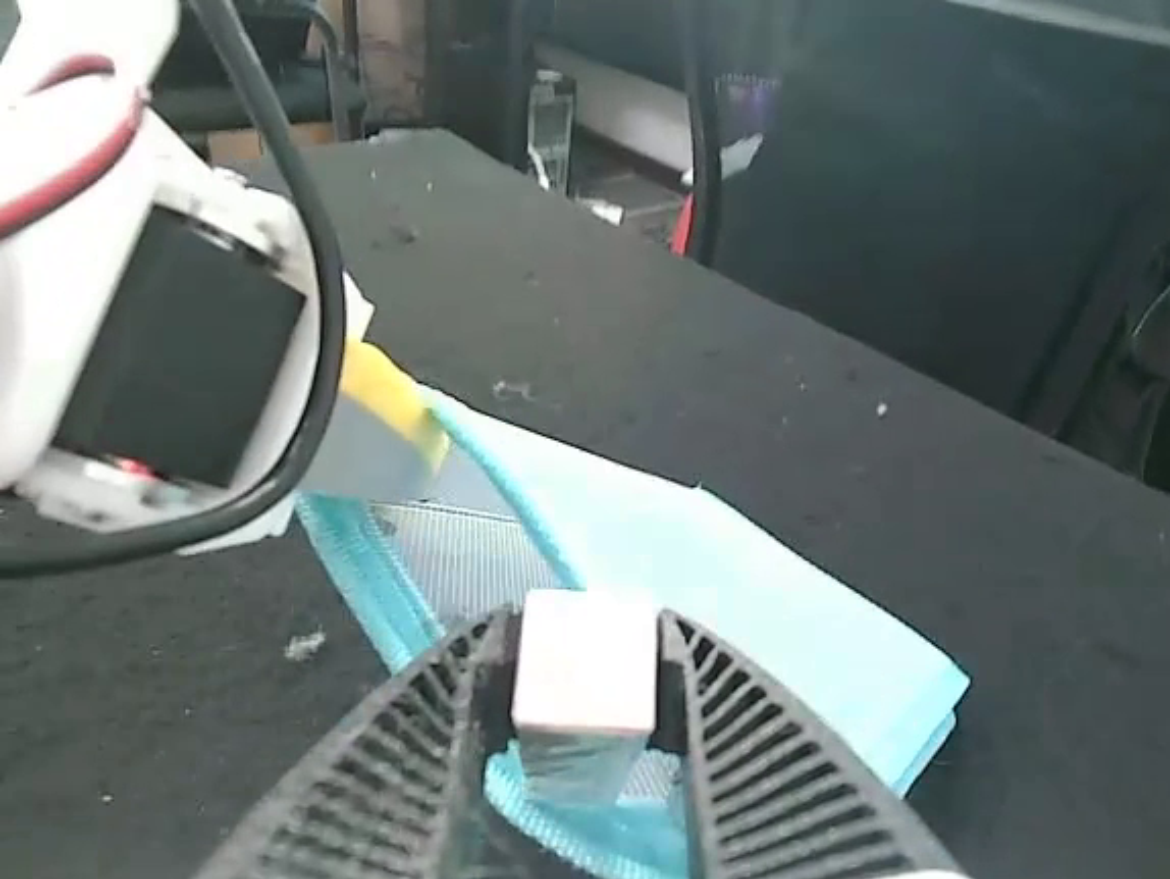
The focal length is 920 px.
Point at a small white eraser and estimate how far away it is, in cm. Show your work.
Location: (586, 657)
Edges: (515, 694), (655, 700)
Apparent span = √((655 − 515)² + (700 − 694)²) = 140 px
Physical span ≈ 1.8 cm
Depth = focal length × physical span / apparent span = 920 × 1.8 / 140 = 11.8 cm
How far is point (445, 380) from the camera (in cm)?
40.9
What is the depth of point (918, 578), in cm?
35.2
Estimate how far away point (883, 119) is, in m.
0.770
